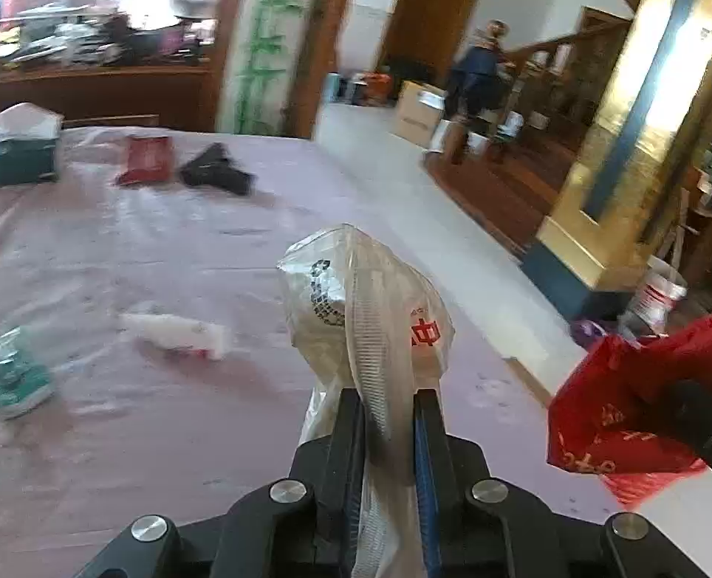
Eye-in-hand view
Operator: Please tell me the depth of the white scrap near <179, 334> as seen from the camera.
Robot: 35.8 cm
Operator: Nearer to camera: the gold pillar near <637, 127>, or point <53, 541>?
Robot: point <53, 541>
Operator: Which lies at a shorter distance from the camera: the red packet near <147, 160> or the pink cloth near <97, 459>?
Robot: the pink cloth
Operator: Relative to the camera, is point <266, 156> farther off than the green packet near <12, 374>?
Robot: yes
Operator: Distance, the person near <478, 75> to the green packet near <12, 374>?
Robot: 298.5 cm
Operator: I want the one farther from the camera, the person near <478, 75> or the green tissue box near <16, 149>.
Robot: the person
